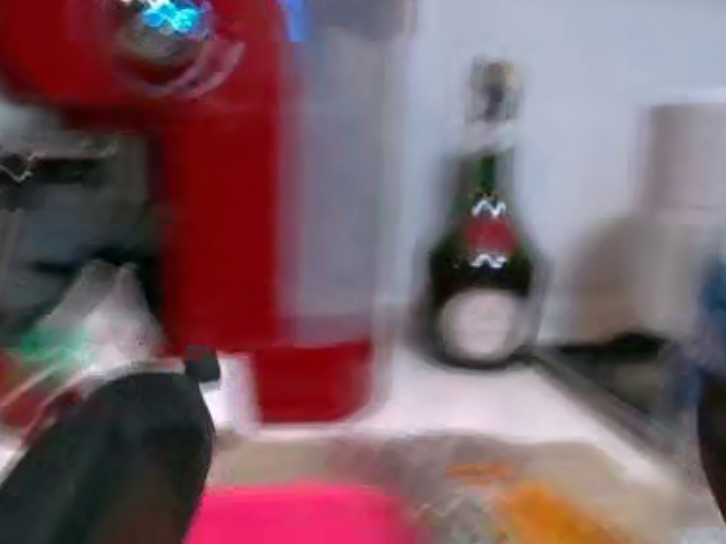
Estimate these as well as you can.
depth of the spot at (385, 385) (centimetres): 56.8
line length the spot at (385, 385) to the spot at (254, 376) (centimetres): 12.8
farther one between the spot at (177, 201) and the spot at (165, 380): spot at (177, 201)
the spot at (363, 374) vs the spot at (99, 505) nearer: spot at (99, 505)
